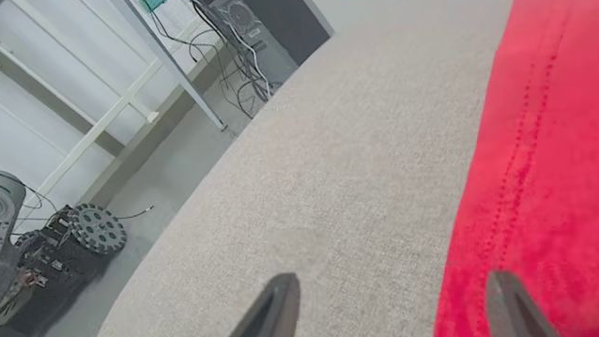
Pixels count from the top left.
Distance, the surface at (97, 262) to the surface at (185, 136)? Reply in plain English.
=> In the real scene, the surface at (97, 262) and the surface at (185, 136) are separated by 67cm, point to point.
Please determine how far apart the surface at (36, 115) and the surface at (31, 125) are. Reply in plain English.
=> distance from the surface at (36, 115) to the surface at (31, 125) is roughly 4cm
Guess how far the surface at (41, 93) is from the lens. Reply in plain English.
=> Looking through the camera, the surface at (41, 93) is about 203cm away.
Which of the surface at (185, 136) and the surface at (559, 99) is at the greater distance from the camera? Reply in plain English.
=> Looking at the surface at (185, 136) and the surface at (559, 99), the one further back is the surface at (185, 136).
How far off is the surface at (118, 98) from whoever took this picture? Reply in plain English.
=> The camera is separated from the surface at (118, 98) by 215cm.
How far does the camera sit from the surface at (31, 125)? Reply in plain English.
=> In camera coordinates, the surface at (31, 125) has a depth of 202cm.
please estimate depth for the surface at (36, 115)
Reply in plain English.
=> The surface at (36, 115) is at a depth of 202cm.
